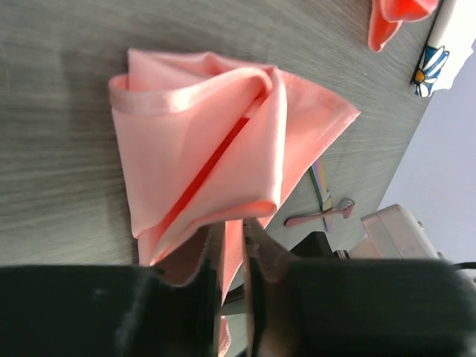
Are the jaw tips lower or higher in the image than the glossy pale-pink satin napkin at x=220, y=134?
lower
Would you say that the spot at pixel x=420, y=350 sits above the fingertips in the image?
no
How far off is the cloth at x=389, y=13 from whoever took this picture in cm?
21
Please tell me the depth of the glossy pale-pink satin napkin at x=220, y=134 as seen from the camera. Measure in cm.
13
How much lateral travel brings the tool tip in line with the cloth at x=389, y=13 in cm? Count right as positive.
+11
